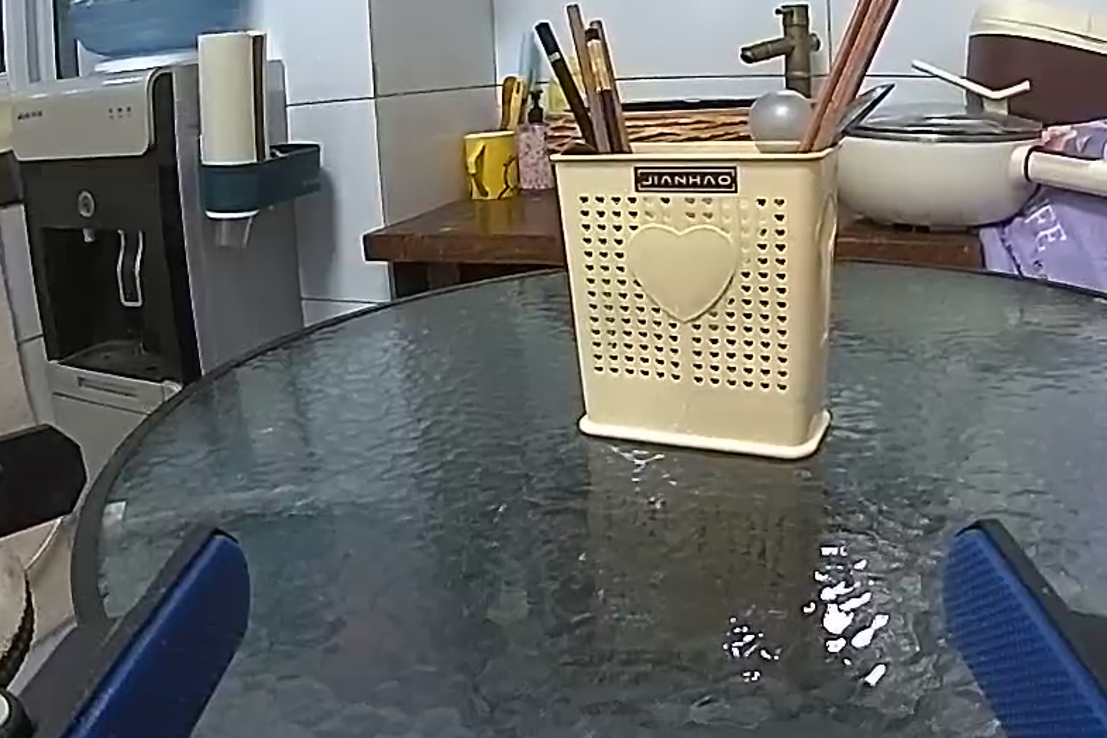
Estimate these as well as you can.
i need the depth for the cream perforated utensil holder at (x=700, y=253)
427 millimetres
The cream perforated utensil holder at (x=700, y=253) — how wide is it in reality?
136 millimetres
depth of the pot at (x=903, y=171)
945 millimetres
